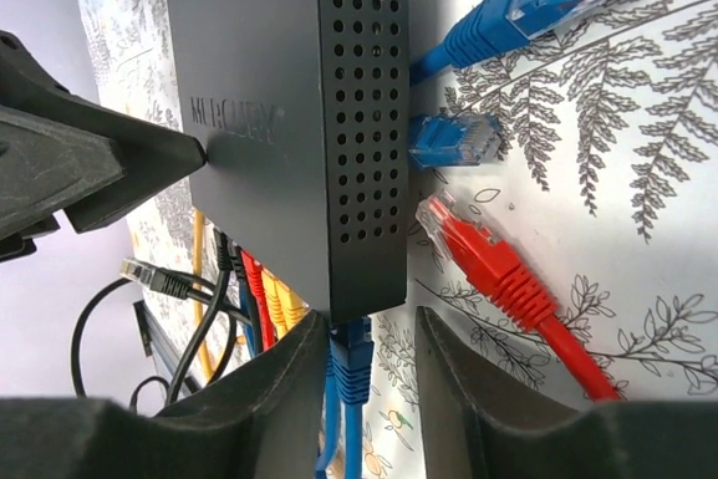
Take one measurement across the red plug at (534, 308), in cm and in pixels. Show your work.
Real span ≈ 6.4 cm
Edge pixels: (426, 200), (612, 387)
Apparent span = sqrt((612 - 426)^2 + (387 - 200)^2) = 264 px
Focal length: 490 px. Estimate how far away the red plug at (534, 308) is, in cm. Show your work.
Depth = focal length * real span / apparent span = 490 * 6.4 / 264 = 11.9 cm
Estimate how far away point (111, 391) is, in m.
0.733
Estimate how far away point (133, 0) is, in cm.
35.5
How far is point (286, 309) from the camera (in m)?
0.194
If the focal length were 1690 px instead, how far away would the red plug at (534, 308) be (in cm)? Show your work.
Depth = focal length * real span / apparent span = 1690 * 6.4 / 264 = 41.0 cm
